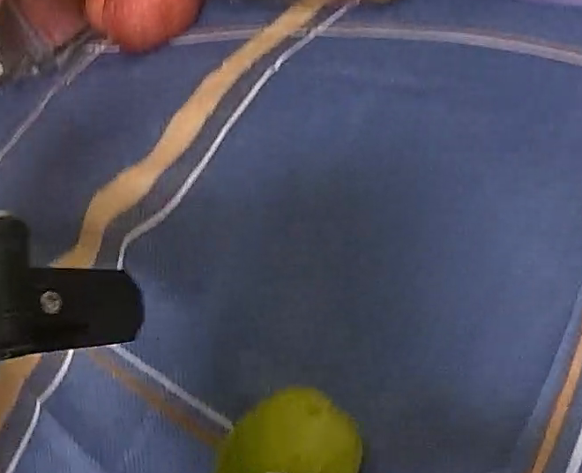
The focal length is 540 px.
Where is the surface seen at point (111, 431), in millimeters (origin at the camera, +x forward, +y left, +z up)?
(186, 70, -69)

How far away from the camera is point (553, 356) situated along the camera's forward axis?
0.146 m

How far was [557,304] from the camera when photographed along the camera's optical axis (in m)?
0.156

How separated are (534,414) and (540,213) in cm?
7.5

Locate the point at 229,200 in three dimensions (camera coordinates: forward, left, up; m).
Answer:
(0.239, 0.027, 0.016)

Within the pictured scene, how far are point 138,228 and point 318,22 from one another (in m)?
0.174

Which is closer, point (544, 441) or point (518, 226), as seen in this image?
point (544, 441)

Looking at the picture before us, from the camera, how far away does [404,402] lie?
15.5cm

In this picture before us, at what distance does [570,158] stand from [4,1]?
1.403 feet

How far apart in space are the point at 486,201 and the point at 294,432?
0.371ft

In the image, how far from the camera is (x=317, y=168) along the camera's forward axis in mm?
233

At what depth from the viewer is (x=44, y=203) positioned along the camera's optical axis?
11.98 inches

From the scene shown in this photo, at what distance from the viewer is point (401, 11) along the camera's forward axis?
0.305 m

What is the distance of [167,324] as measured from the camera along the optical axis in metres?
0.208

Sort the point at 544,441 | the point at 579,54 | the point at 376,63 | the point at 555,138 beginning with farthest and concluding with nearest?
the point at 376,63 → the point at 579,54 → the point at 555,138 → the point at 544,441

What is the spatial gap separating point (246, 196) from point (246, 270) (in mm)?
41

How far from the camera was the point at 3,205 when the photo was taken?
330mm

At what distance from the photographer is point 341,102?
258 mm

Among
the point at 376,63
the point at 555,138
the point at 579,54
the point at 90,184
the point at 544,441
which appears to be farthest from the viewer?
the point at 90,184

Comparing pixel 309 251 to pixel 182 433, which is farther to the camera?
pixel 309 251

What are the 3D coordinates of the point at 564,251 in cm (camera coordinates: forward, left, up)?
(16.6, -9.2, -0.3)

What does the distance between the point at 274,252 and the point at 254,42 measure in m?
0.182
